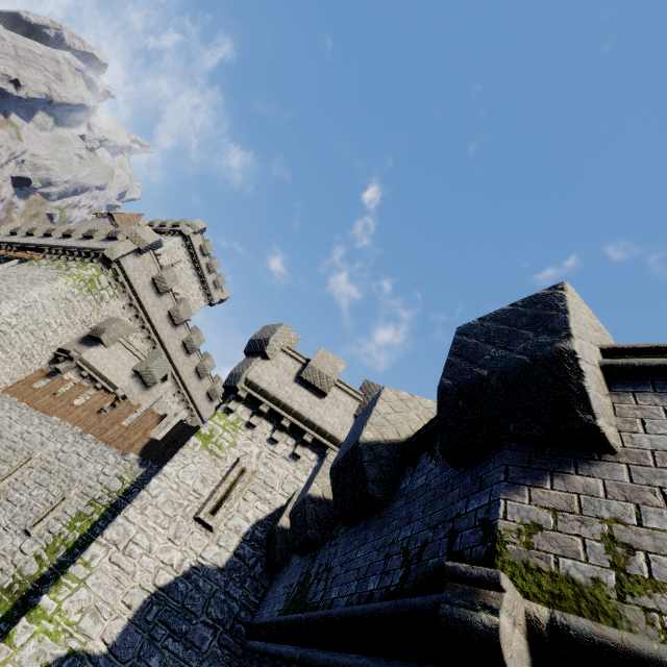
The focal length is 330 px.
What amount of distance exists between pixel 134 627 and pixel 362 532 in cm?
763

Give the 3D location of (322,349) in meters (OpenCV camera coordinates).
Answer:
(-0.48, 0.71, 14.62)

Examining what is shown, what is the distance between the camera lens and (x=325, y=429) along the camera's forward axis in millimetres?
12711

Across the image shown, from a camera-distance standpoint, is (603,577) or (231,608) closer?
(603,577)

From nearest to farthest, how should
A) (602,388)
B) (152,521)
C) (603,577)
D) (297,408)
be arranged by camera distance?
1. (603,577)
2. (602,388)
3. (152,521)
4. (297,408)

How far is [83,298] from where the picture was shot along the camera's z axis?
2186cm

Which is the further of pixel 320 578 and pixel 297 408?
pixel 297 408

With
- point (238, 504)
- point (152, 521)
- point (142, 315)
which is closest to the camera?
point (152, 521)

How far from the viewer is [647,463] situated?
2303mm

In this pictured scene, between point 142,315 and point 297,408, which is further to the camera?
point 142,315

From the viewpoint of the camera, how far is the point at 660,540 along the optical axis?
194 cm

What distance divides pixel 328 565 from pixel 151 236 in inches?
1018

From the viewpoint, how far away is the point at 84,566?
8570 millimetres

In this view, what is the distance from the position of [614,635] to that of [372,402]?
14.0 feet

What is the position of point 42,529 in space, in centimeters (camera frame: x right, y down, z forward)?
(-1016, 685, 1163)

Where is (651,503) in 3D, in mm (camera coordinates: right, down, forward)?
(2006, 1074, 2102)

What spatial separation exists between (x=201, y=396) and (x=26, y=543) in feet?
67.8

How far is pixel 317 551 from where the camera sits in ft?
21.5

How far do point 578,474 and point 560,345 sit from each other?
103 centimetres

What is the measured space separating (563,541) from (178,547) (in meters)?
10.5

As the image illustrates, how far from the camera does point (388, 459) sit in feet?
16.2

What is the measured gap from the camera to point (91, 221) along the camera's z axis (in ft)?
147

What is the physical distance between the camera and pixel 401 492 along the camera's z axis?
14.1ft
